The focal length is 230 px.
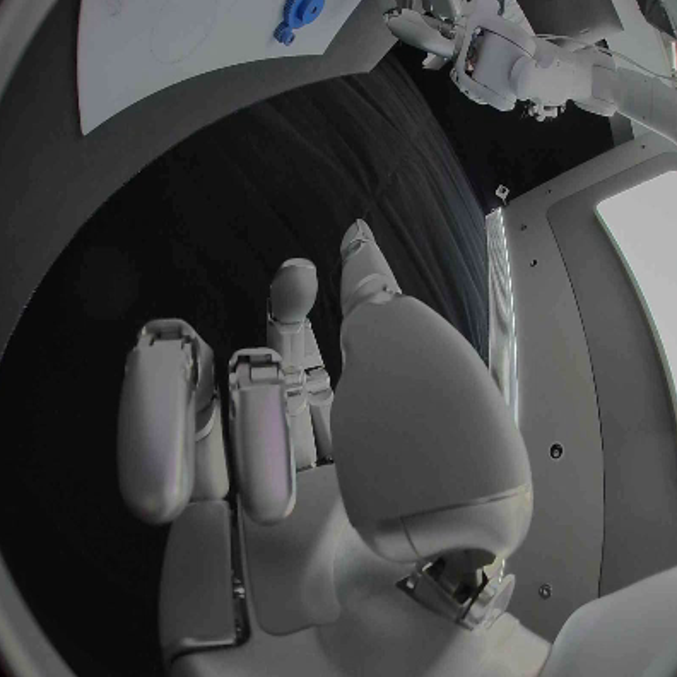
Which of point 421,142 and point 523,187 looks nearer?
point 421,142

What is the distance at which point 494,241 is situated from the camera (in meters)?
2.119

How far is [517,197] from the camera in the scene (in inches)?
85.38

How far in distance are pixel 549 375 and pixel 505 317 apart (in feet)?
1.847

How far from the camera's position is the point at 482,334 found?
1424mm

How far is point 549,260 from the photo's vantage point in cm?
142.2

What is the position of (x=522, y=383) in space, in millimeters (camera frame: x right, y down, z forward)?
(1184, 249, 1196)

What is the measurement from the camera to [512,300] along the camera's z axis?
1583 millimetres

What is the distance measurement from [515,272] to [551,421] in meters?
1.245

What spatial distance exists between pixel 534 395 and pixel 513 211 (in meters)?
2.071

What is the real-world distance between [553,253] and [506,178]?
1.207 metres

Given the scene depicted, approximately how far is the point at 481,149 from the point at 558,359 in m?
2.115

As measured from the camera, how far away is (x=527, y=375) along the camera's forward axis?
1.194 m

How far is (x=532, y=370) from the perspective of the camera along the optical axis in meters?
1.176

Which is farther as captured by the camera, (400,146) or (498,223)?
(498,223)

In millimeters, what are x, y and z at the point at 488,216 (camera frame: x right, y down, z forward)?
(1974, -1295, 2490)

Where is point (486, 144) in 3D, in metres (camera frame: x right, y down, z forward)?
(1.669, -1.776, 1.926)

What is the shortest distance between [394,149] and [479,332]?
1077mm

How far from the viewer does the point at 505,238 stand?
80.86 inches

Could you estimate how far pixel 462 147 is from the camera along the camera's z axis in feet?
6.820
